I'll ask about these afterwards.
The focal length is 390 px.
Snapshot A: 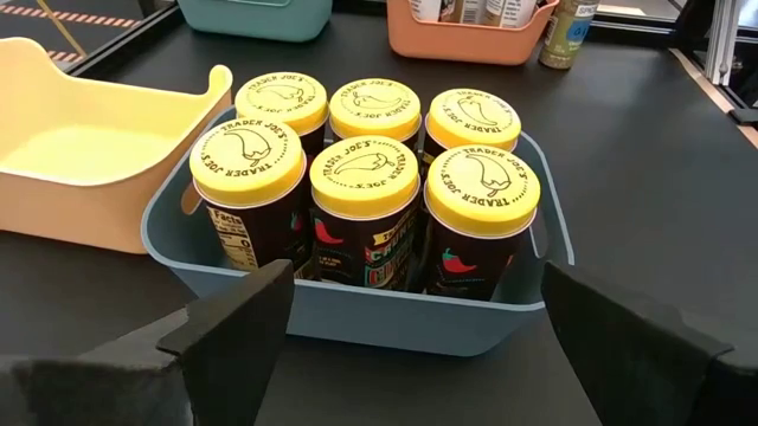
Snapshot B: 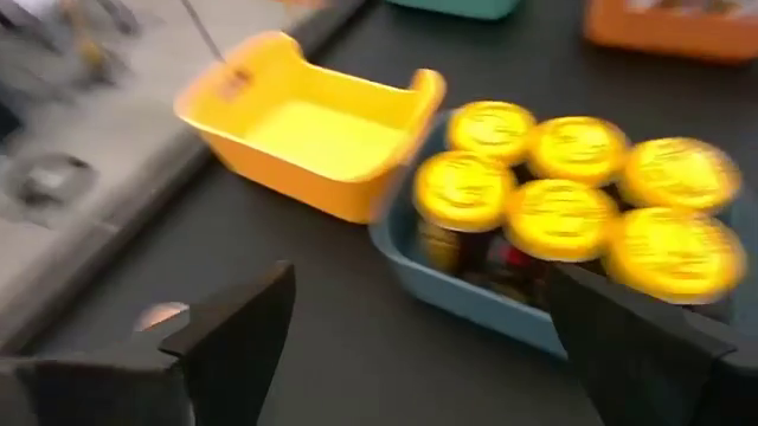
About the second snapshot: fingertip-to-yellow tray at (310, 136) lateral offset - 87mm left
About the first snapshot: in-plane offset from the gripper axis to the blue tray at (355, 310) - 23mm left, then 47mm down
